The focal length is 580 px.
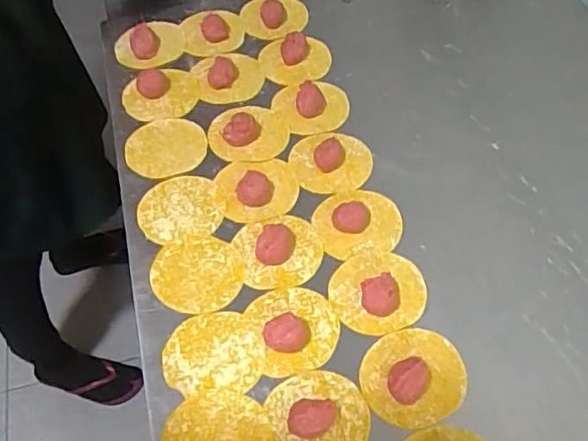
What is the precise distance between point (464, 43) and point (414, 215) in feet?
0.864

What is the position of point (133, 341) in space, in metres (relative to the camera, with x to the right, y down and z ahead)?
(-0.363, 0.274, 1.316)

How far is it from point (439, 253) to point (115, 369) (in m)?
0.956

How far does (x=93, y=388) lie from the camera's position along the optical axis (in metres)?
1.248

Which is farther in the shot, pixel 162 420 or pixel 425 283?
pixel 425 283

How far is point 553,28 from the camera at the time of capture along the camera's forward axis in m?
0.713

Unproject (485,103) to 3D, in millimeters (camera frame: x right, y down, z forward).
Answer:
(216, -131, 655)

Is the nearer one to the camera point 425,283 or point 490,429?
point 490,429

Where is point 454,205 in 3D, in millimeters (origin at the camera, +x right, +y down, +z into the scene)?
(161, -15, 584)

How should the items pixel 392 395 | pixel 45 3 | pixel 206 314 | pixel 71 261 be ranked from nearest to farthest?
1. pixel 392 395
2. pixel 206 314
3. pixel 45 3
4. pixel 71 261

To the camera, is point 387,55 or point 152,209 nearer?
point 152,209

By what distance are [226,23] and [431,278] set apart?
1.329ft

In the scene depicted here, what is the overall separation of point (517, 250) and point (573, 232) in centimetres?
6.1

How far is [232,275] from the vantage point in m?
0.542

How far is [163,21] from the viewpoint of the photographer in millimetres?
737

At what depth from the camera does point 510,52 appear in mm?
703

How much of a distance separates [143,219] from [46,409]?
2.990 feet

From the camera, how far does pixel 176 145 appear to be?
633 mm

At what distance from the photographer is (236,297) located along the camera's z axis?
20.87 inches

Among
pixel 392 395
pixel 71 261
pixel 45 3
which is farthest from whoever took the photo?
pixel 71 261

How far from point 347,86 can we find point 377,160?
0.118 metres

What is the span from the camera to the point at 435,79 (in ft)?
2.207

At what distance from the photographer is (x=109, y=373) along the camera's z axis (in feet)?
4.145
